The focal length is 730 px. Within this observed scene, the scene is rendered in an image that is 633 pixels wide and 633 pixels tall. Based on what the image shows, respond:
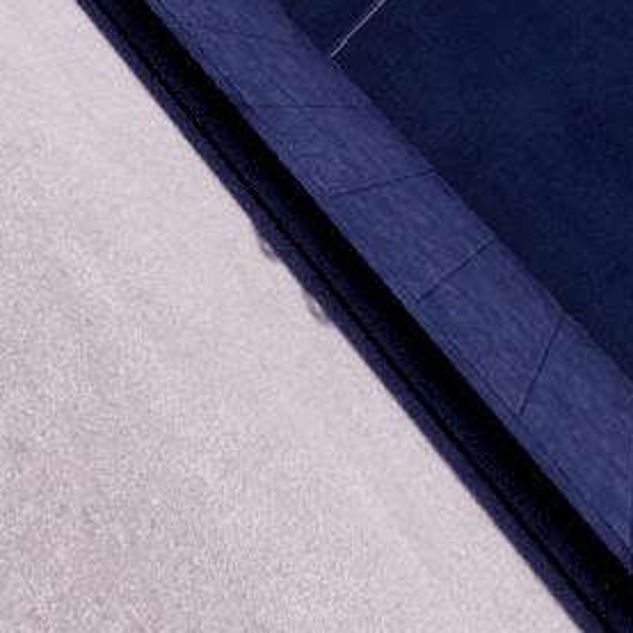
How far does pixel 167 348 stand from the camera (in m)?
4.44

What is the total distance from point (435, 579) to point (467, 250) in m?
4.89

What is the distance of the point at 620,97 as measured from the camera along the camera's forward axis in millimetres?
9608

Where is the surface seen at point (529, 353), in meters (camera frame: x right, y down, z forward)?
(2.15, 0.29, 8.33)

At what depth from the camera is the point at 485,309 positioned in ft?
27.0

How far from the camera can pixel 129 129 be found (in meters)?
5.66

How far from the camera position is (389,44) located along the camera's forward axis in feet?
34.3

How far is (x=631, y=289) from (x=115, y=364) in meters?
8.02

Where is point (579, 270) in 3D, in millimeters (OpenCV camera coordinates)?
(3390, -711, 10384)

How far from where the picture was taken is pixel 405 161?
32.5 ft

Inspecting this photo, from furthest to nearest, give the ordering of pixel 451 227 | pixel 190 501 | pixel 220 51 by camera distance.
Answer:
pixel 451 227, pixel 220 51, pixel 190 501

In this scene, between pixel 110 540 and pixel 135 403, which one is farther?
pixel 135 403

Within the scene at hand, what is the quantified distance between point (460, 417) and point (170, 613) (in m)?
3.69

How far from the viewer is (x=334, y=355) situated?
5870 millimetres

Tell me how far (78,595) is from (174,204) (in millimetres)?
3043

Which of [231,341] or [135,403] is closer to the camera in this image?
[135,403]

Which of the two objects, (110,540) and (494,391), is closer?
(110,540)

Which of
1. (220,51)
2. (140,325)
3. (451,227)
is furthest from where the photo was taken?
(451,227)

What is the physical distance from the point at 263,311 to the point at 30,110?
2238 millimetres

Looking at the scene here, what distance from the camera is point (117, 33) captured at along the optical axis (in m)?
6.62

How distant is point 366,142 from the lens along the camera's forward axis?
920 cm

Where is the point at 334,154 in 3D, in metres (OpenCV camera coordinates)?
(0.19, -1.81, 8.03)

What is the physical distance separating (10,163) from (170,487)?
2.19 meters
